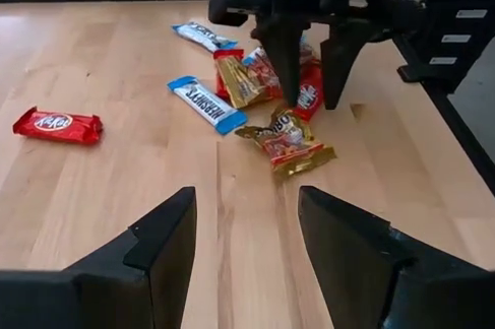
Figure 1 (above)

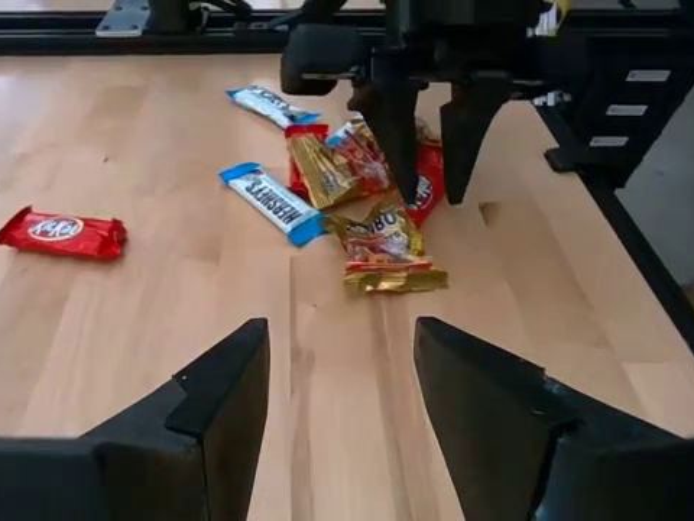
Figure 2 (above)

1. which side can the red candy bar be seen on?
left
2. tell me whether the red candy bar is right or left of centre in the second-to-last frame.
left
